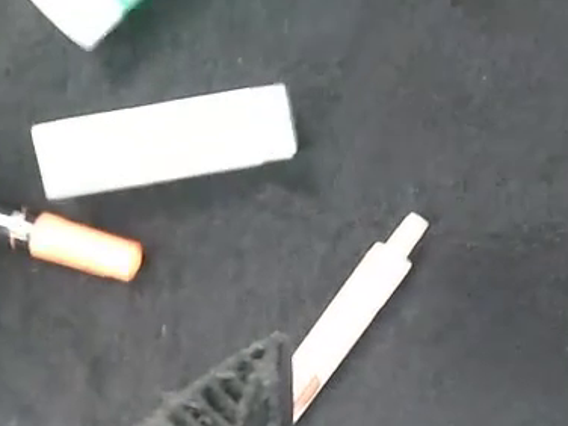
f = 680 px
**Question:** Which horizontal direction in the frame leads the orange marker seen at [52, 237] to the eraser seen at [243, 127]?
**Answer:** right

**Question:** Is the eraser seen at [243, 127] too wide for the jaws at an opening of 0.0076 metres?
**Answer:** yes

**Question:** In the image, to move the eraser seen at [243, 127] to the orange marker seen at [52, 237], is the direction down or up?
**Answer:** down

